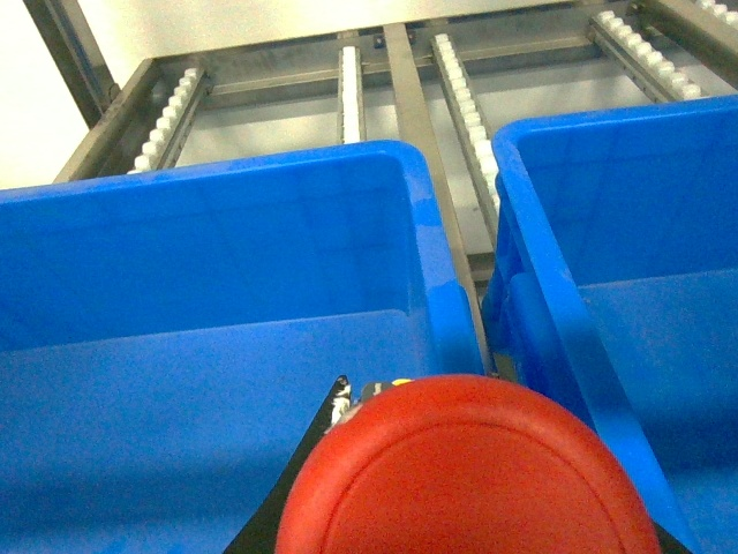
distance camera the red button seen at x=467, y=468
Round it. The red button seen at x=467, y=468 is at a depth of 0.06m.
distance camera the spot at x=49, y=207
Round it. The spot at x=49, y=207 is at a depth of 0.30m.
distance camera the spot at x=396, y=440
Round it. The spot at x=396, y=440 is at a depth of 0.07m.
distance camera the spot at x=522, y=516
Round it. The spot at x=522, y=516 is at a depth of 0.06m.
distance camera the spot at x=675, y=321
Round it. The spot at x=675, y=321 is at a depth of 0.37m.
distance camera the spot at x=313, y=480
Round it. The spot at x=313, y=480 is at a depth of 0.07m.
